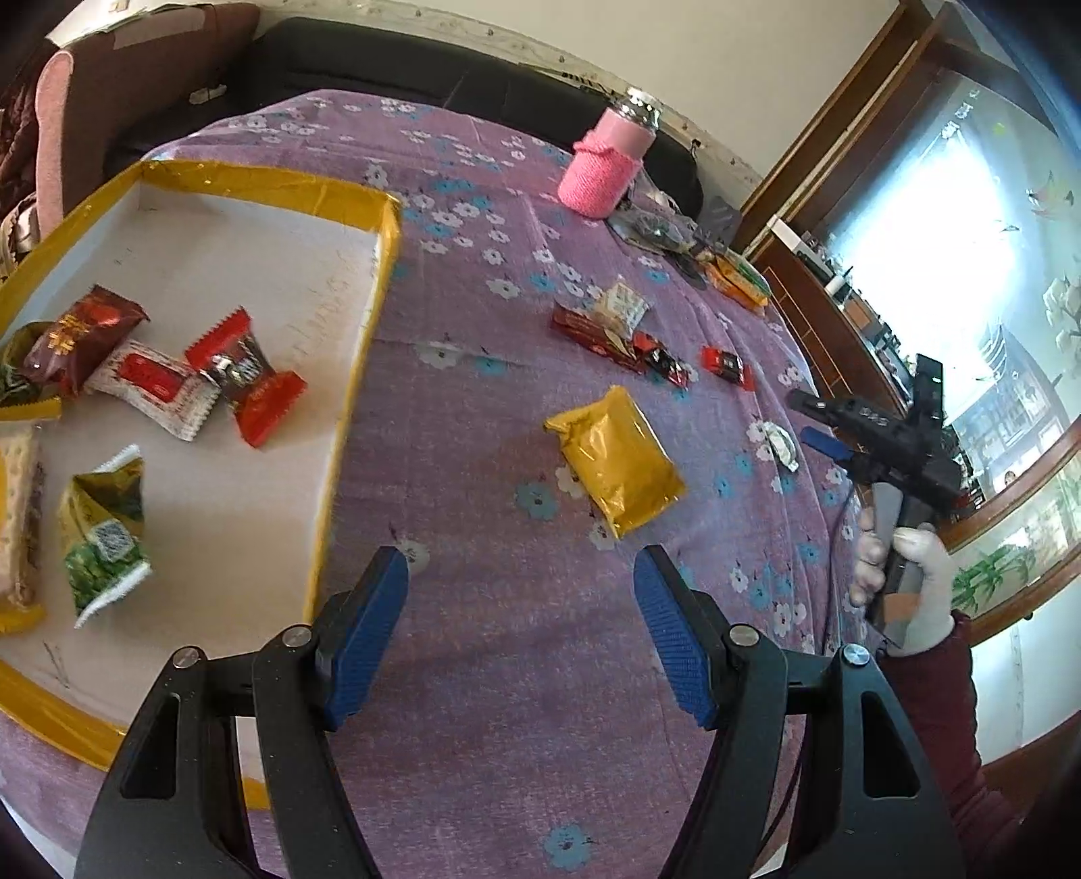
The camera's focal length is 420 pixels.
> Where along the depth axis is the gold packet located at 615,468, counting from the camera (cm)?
Approx. 21.1 cm
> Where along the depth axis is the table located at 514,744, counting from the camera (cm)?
Approx. 13.4 cm
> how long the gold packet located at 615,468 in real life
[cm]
Approx. 7.0 cm
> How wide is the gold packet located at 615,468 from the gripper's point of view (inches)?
Approx. 1.9 in
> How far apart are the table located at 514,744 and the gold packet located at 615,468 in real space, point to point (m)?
Approx. 0.141 m
